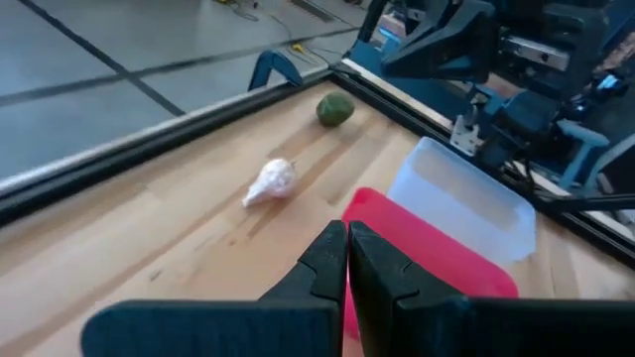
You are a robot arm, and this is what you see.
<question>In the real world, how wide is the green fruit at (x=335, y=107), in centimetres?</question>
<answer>approximately 6.4 cm</answer>
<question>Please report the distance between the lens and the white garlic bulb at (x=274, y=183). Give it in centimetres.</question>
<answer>approximately 34.9 cm</answer>
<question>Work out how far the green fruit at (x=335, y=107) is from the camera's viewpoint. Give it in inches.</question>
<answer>approximately 20.6 in</answer>
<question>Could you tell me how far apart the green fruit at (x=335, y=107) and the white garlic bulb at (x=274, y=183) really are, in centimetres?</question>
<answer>approximately 22.5 cm</answer>
